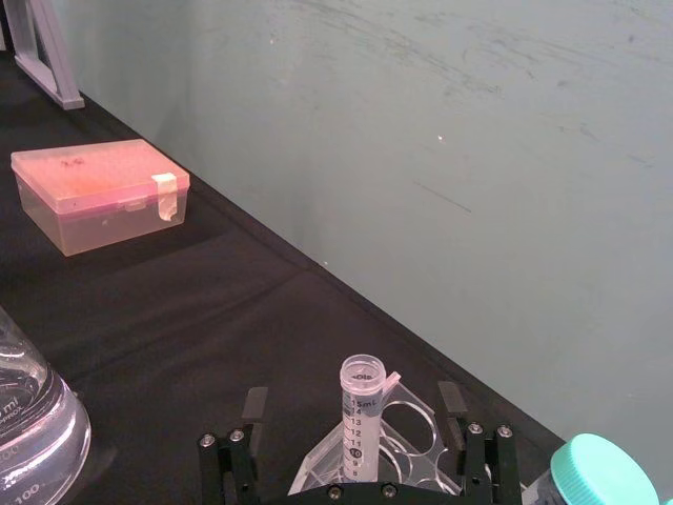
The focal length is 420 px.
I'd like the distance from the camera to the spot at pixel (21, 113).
Approx. 50.2 cm.
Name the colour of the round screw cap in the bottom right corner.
Turquoise
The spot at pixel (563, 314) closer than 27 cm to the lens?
No.
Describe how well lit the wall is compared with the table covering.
The wall looks fairly bright and evenly lit, while the table covering is very dark.
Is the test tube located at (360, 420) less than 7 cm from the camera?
No.
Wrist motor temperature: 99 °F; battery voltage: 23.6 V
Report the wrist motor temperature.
The wrist motor temperature is 99 °F.
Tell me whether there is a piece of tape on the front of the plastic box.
Yes, there is.
